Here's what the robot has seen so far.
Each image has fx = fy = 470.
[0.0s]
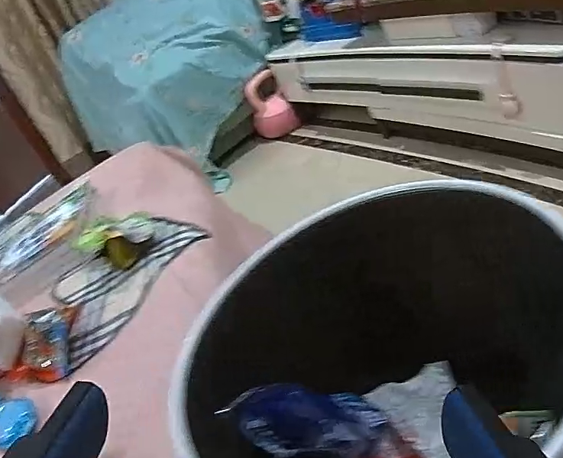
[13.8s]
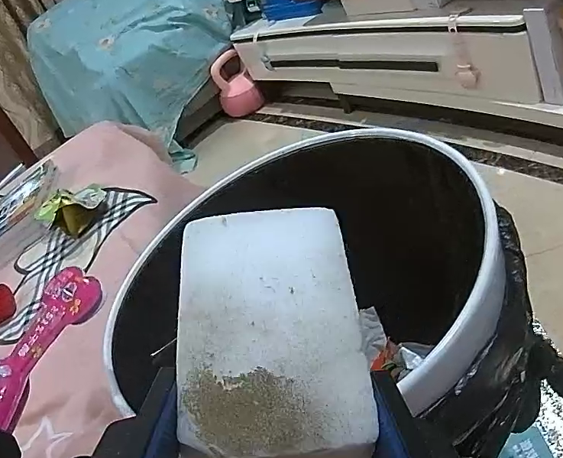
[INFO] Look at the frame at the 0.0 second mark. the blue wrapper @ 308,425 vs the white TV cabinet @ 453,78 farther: the white TV cabinet
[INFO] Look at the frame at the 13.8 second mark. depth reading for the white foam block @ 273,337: 0.1m
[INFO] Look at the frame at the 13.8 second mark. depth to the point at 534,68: 0.8m
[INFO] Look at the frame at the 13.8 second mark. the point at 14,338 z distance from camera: 0.3m
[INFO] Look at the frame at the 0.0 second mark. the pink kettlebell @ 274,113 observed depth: 1.8m
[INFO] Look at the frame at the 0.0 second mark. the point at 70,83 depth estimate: 2.2m
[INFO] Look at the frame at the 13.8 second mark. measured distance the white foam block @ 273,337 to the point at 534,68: 1.0m
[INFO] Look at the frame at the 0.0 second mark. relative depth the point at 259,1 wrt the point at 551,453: 1.5m
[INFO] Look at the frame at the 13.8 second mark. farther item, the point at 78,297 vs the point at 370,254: the point at 370,254
